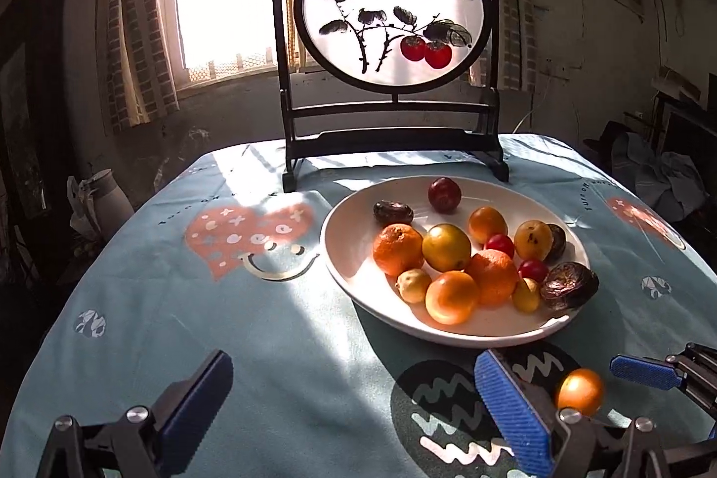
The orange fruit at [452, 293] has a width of 39 mm.
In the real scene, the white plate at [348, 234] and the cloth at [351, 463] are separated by 211 mm, point to point.
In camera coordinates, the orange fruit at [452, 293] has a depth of 197 mm.
